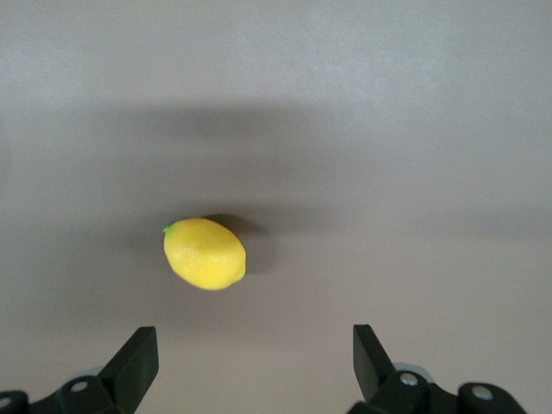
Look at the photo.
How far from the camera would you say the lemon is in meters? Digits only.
0.312

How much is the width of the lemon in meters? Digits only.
0.076

